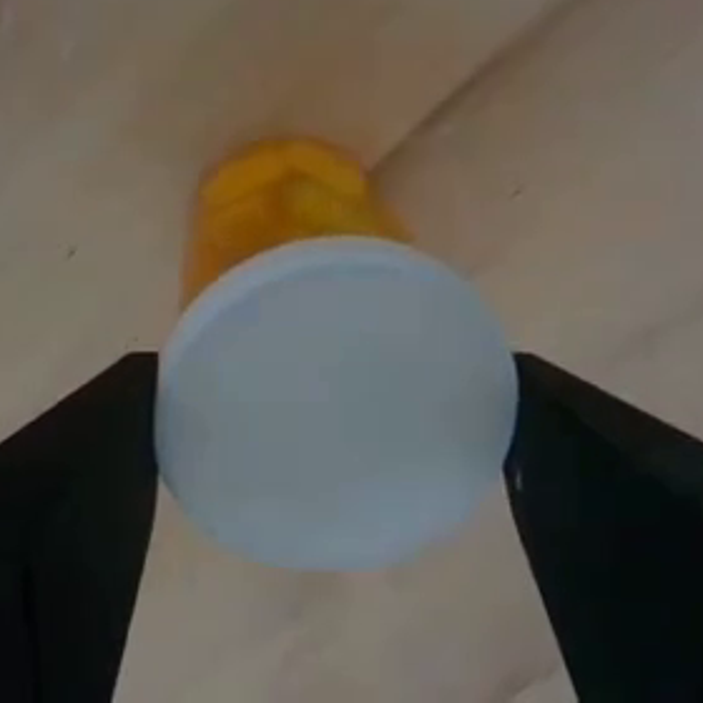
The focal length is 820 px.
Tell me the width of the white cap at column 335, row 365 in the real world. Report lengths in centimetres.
Something like 4 cm.
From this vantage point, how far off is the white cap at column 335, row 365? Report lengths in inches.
Around 4 in.
